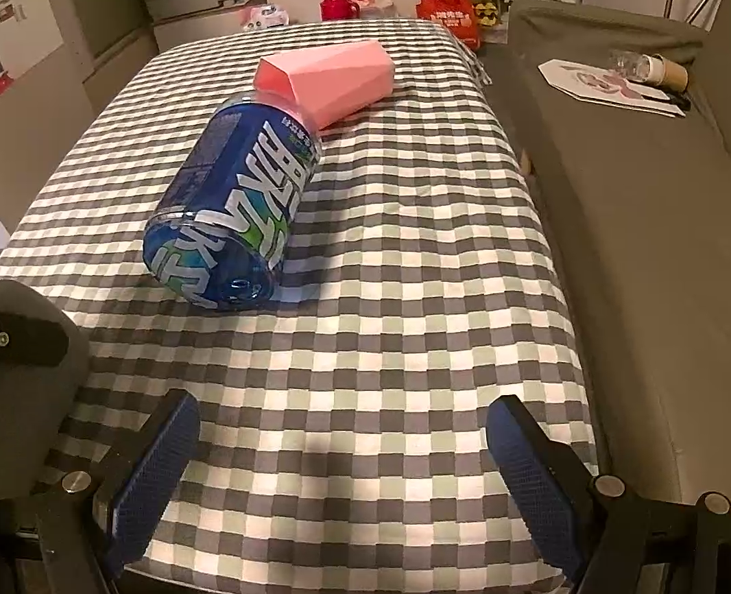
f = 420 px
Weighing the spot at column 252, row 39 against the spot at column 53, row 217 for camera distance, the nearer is the spot at column 53, row 217.
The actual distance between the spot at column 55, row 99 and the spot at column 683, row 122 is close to 71.8 in.
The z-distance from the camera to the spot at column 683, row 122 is 26.9 in.
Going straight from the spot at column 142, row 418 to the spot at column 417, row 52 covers 16.1 in.
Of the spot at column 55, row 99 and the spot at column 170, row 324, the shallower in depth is the spot at column 170, row 324.
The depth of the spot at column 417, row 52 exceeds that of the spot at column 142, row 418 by 8.5 in.
